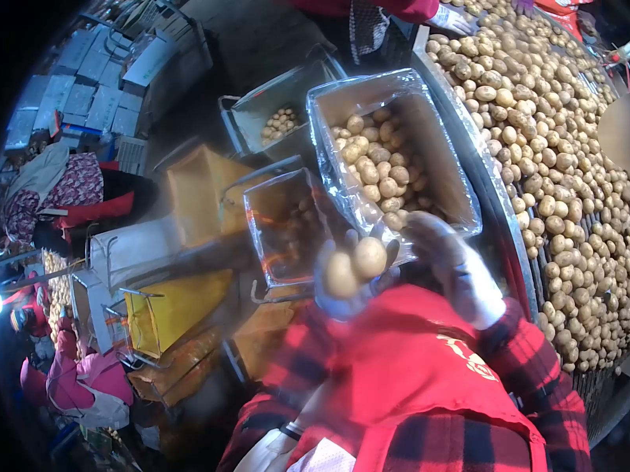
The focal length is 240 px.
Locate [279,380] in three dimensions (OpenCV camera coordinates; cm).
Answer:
(-6.6, 23.2, 34.4)

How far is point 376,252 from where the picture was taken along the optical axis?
335mm

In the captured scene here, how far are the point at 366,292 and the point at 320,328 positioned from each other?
0.306 feet

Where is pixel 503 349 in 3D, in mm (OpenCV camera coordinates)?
(234, 140, 212)

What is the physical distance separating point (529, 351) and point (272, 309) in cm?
68.2

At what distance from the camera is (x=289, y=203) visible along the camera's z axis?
1.143 metres

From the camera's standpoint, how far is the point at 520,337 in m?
0.199

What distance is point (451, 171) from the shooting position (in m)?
0.466

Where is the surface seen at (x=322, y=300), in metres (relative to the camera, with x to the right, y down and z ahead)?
(0.012, 0.105, 0.386)

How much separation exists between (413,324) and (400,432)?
0.243m

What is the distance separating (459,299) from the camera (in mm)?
256

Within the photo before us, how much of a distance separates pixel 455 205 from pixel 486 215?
0.338ft

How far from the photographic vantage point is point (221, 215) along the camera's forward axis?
64.3 cm

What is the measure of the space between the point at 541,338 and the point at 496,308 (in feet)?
0.318

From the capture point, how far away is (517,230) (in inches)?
14.59

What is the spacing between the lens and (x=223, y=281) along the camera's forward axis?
136.1 cm

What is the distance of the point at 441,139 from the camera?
0.448 meters
